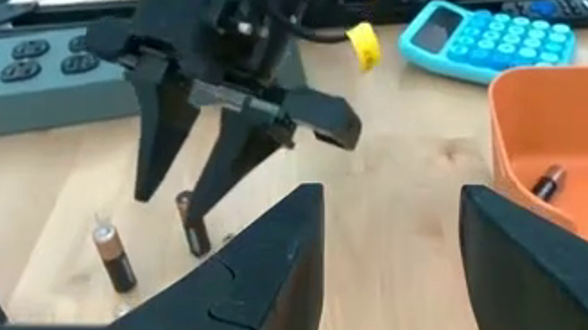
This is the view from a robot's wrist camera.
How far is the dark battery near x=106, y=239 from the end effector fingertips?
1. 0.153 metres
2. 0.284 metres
2
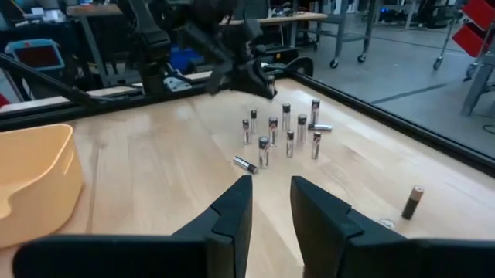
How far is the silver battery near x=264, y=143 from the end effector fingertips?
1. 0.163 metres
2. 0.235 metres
2
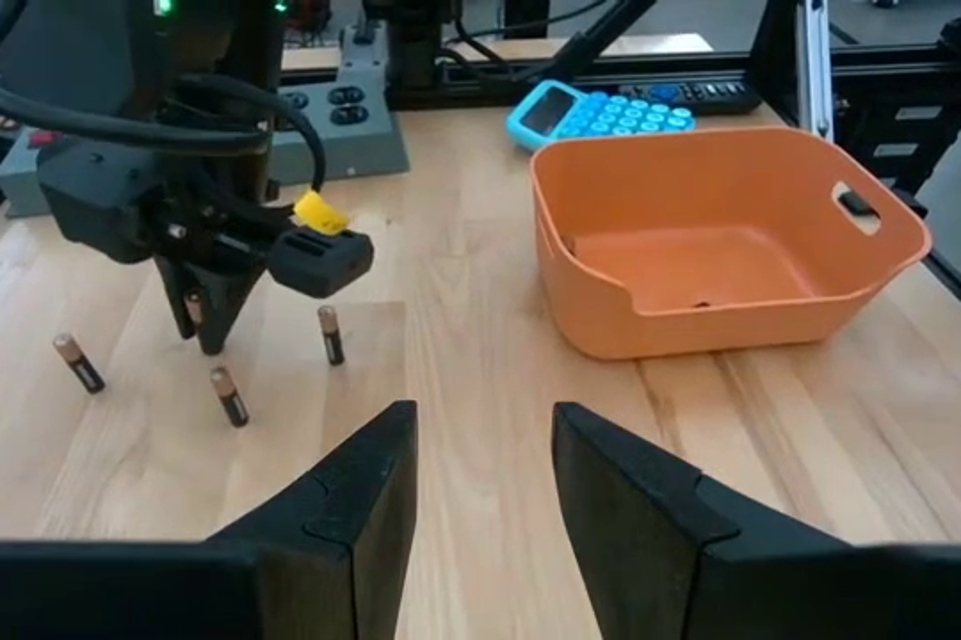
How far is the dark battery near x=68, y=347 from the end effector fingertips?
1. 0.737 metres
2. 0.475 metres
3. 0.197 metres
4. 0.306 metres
4
